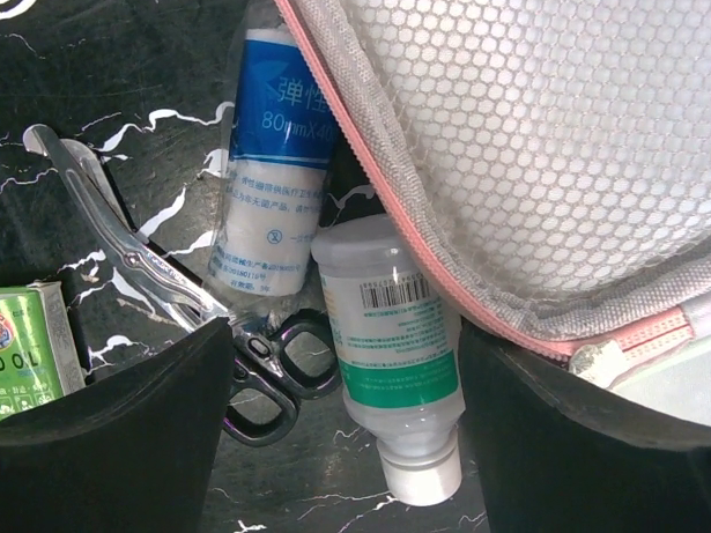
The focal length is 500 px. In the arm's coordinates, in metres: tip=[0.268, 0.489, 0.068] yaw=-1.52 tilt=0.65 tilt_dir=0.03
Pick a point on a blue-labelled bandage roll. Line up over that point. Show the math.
Blue-labelled bandage roll: pixel (276, 175)
Going straight down, the gripper lands at: (325, 312)
Offset right in the image ≈ -0.014 m
Offset up in the image ≈ 0.042 m
Image right, in the arm's axes = (cos(yaw), sin(yaw)) = (cos(-1.52), sin(-1.52)) = (0.051, -0.999)
Image up, in the arm's axes = (-sin(yaw), cos(yaw)) = (0.999, 0.051)
Move = offset right · image right + offset up · image up = -0.014 · (0.051, -0.999) + 0.042 · (0.999, 0.051) = (0.041, 0.016) m
Target = tip + move = (0.268, 0.489) + (0.041, 0.016) = (0.309, 0.505) m
Length of the move = √(0.041² + 0.016²) = 0.044 m
Lined up before the move (within 0.02 m)? 0.044 ≥ 0.02, so no
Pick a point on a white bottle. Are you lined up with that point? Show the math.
White bottle: pixel (394, 348)
Going straight down, the gripper lands at: (325, 312)
Offset right in the image ≈ 0.022 m
Offset up in the image ≈ -0.009 m
Image right, in the arm's axes = (cos(yaw), sin(yaw)) = (cos(-1.52), sin(-1.52)) = (0.051, -0.999)
Image up, in the arm's axes = (-sin(yaw), cos(yaw)) = (0.999, 0.051)
Move = offset right · image right + offset up · image up = 0.022 · (0.051, -0.999) + (-0.009) · (0.999, 0.051) = (-0.008, -0.022) m
Target = tip + move = (0.268, 0.489) + (-0.008, -0.022) = (0.260, 0.467) m
Length of the move = √((-0.008)² + (-0.022)²) = 0.023 m
Lined up (within 0.02 m)? 0.023 ≥ 0.02, so no
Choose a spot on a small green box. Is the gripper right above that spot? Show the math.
Small green box: pixel (10, 348)
Going straight down, the gripper lands at: (325, 312)
Offset right in the image ≈ -0.111 m
Offset up in the image ≈ -0.018 m
Image right, in the arm's axes = (cos(yaw), sin(yaw)) = (cos(-1.52), sin(-1.52)) = (0.051, -0.999)
Image up, in the arm's axes = (-sin(yaw), cos(yaw)) = (0.999, 0.051)
Move = offset right · image right + offset up · image up = -0.111 · (0.051, -0.999) + (-0.018) · (0.999, 0.051) = (-0.024, 0.110) m
Target = tip + move = (0.268, 0.489) + (-0.024, 0.110) = (0.244, 0.599) m
Length of the move = √((-0.024)² + 0.110²) = 0.113 m
Lined up (within 0.02 m)? 0.113 ≥ 0.02, so no
